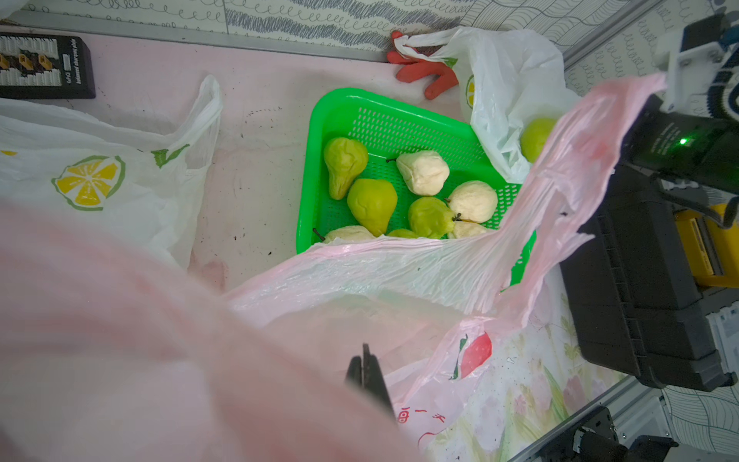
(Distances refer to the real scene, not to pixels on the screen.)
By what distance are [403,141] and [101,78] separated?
416 mm

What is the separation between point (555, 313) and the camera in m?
0.542

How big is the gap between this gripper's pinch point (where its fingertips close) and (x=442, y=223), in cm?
31.8

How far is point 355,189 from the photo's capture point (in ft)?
1.216

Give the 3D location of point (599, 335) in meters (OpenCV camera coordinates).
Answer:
(0.460, 0.204, 0.506)

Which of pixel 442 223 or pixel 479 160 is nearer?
pixel 442 223

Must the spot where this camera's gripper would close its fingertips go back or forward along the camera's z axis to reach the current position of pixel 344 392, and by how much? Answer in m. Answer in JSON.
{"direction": "back", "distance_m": 0.019}

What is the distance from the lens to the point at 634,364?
45.5 cm

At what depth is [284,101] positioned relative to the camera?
41.8cm

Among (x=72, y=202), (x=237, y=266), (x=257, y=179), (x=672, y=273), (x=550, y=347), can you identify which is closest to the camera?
(x=72, y=202)

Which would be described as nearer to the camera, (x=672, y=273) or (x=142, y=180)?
(x=142, y=180)

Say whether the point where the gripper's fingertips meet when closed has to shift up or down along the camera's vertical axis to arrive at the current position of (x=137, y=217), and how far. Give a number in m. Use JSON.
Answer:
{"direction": "up", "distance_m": 0.057}

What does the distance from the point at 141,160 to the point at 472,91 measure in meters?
0.440

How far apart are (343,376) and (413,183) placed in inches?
11.86

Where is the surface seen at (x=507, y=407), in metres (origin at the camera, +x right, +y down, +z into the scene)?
(0.252, 0.301, 0.457)

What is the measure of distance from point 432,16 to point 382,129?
247 mm

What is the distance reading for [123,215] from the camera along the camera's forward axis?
258 mm

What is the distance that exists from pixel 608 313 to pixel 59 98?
2.950 ft

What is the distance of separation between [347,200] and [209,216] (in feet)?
0.612

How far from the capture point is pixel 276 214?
37.8 centimetres

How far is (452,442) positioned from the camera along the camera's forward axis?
0.408 m

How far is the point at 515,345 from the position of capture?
488 millimetres

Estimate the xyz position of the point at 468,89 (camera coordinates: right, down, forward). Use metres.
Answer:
(0.163, -0.198, 0.406)

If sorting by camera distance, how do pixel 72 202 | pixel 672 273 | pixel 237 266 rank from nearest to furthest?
pixel 72 202
pixel 237 266
pixel 672 273

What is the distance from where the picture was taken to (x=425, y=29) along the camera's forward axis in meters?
0.495

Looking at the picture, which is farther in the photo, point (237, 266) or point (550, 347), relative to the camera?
point (550, 347)

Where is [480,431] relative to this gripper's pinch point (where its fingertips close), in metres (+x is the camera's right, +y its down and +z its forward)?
(0.192, 0.271, 0.334)
